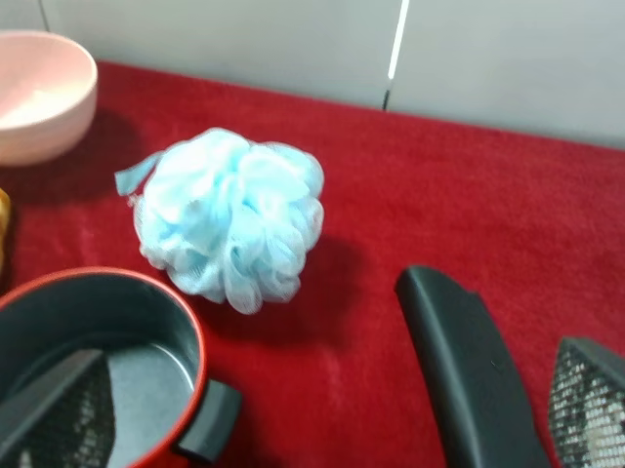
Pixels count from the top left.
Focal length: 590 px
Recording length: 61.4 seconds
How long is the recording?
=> 61.4 seconds
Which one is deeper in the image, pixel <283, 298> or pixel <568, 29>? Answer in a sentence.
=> Pixel <568, 29> is more distant.
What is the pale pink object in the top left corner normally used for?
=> holding food
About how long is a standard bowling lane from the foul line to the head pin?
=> 60 feet
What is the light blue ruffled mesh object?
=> a bath pouf
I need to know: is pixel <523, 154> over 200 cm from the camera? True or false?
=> false
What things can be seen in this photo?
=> bath pouf, pink bowl, dark container with red rim, long black object, red cloth, gripper fingers
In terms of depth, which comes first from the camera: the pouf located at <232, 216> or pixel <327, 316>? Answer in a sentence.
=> The pouf located at <232, 216> is the nearer one.
